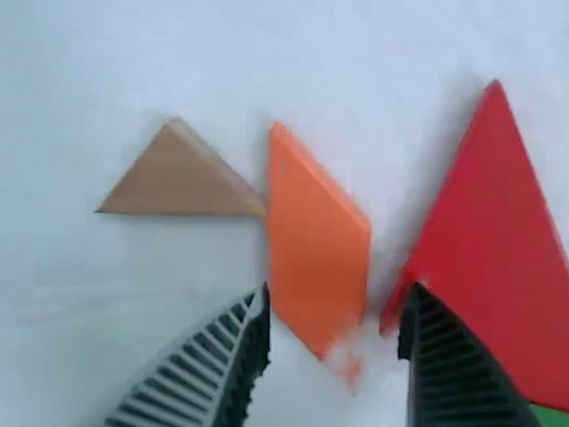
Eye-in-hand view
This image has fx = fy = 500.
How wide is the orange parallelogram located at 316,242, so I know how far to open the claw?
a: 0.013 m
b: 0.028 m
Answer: b
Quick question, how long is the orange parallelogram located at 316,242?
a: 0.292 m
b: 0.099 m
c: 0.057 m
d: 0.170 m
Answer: c
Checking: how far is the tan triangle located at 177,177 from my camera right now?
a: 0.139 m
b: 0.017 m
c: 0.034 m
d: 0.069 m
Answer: a
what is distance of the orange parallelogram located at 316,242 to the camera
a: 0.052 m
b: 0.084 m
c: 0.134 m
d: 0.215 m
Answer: c
